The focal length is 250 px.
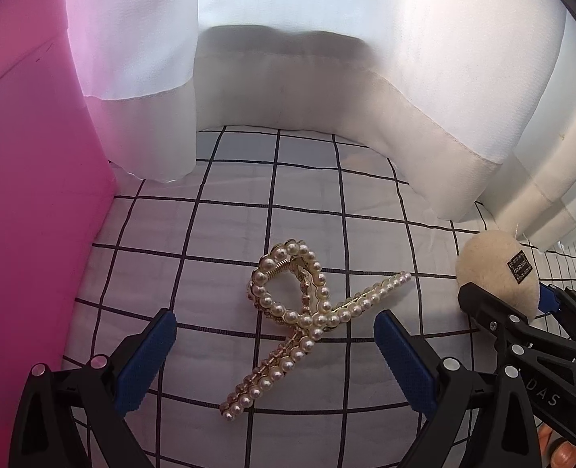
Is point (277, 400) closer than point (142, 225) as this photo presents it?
Yes

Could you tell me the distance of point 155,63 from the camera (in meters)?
0.090

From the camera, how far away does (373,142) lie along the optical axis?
18.8 cm

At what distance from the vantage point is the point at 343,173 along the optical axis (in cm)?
17.4

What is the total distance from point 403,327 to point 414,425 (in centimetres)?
7.2

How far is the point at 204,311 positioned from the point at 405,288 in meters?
0.115

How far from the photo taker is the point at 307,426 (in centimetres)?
9.4

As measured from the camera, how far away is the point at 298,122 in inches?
7.58

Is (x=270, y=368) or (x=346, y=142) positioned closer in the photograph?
(x=270, y=368)

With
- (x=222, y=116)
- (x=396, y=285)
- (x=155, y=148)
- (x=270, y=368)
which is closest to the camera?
(x=270, y=368)

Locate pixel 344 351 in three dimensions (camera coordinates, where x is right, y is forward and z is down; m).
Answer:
(0.030, 0.115, 0.060)

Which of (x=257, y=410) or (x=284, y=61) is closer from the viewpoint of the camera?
(x=257, y=410)

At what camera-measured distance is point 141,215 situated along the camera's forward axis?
0.461 feet

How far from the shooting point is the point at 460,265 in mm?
137

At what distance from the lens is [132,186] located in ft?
0.493

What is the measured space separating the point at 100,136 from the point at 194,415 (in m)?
0.172

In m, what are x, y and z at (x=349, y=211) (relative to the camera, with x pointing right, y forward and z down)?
(0.040, 0.158, -0.015)

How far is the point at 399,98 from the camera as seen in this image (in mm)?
133

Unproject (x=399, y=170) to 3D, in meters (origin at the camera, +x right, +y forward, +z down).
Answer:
(0.092, 0.184, -0.052)

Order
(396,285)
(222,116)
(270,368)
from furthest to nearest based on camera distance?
(222,116)
(396,285)
(270,368)

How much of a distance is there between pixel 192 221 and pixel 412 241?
14.3cm

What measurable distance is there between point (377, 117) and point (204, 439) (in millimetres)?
234

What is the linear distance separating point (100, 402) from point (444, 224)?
0.219 metres
